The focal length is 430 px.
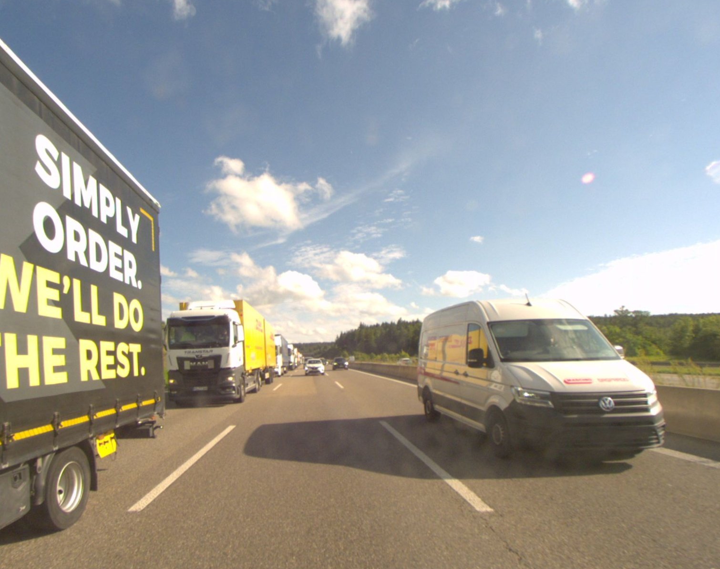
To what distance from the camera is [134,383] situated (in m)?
5.11

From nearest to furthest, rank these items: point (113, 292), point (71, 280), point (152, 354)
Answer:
point (71, 280)
point (113, 292)
point (152, 354)

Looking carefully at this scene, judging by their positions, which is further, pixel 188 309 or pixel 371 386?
pixel 371 386

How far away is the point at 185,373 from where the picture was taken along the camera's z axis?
46.2ft

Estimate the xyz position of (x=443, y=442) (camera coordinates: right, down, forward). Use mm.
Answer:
(1561, 3006, 8115)

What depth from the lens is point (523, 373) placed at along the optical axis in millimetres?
7389

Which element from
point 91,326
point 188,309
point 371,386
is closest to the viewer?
point 91,326

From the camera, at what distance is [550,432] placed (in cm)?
668

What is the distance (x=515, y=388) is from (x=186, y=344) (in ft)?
40.1

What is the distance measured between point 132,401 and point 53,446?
1.62 metres

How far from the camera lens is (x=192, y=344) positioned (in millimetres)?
15354

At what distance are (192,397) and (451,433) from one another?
929cm

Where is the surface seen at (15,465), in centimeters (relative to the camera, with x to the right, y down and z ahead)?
(-252, 129, 272)

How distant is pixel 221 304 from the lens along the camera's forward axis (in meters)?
16.5

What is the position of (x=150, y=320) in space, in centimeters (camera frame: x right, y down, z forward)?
(-297, 49, 582)

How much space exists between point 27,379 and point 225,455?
186 inches

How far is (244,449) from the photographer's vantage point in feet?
24.8

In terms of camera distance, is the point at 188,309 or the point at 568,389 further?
the point at 188,309

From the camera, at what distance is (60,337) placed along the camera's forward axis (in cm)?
361

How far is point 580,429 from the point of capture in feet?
21.9

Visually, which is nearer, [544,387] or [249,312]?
[544,387]

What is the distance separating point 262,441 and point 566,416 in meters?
5.51

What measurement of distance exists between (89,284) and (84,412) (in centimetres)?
136
